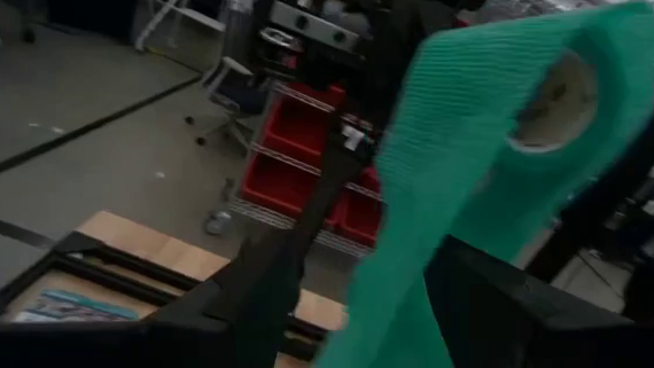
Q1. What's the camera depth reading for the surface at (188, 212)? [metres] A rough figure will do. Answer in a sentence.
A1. The surface at (188, 212) sits about 2.2 metres away.

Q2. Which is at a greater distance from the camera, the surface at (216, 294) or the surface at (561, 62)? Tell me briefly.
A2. The surface at (561, 62), by depth.

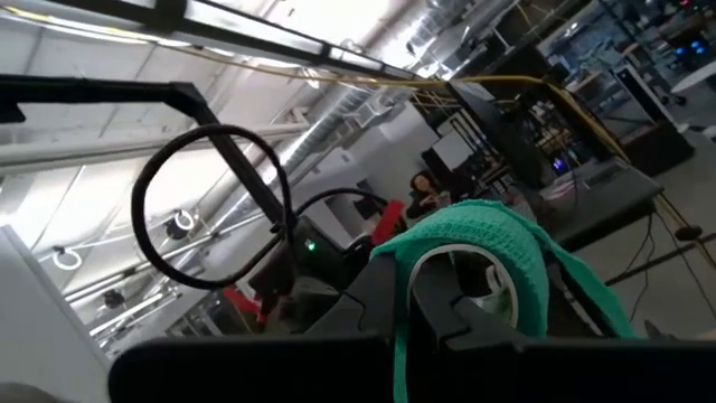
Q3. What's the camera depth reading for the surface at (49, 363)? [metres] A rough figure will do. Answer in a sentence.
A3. The surface at (49, 363) sits about 2.2 metres away.

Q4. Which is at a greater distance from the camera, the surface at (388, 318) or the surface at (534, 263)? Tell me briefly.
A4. The surface at (534, 263), by depth.

